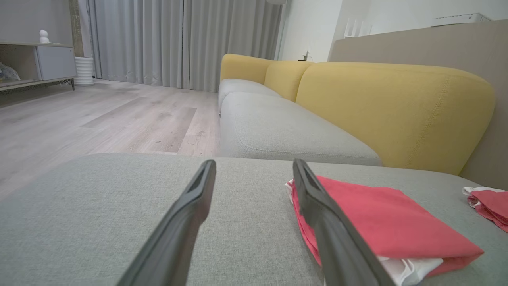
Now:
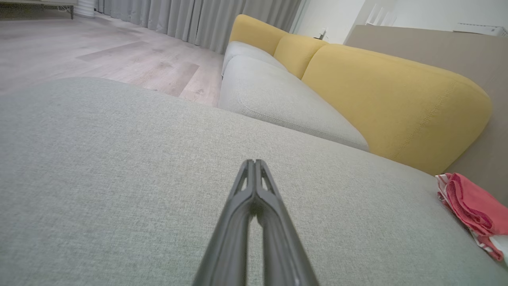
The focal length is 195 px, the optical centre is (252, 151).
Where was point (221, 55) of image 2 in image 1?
[215, 94]
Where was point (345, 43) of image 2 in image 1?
[329, 60]
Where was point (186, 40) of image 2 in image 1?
[181, 87]
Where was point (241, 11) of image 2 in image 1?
[226, 50]
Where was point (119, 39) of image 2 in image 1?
[119, 100]
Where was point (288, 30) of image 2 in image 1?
[273, 56]
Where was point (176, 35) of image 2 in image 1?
[171, 84]
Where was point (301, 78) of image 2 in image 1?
[294, 100]
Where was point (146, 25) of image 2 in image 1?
[142, 81]
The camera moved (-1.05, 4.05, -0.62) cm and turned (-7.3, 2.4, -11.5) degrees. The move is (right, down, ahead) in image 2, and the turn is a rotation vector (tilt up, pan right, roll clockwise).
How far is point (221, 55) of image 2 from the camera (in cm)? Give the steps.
In image 1: (215, 94)
Lens distortion: small
With the camera's turn undone = (215, 94) rotated by (7.3, -2.4, 11.5) degrees = (220, 58)
Disparity in y = 58 - 55 = 3 px, too small to triangulate
Depth ≈ 319.1 cm
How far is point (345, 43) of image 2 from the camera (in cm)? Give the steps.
In image 1: (329, 60)
Lens distortion: small
With the camera's turn undone = (329, 60) rotated by (7.3, -2.4, 11.5) degrees = (344, 48)
Disparity in y = 48 - 43 = 5 px, too small to triangulate
Depth ≈ 167.6 cm
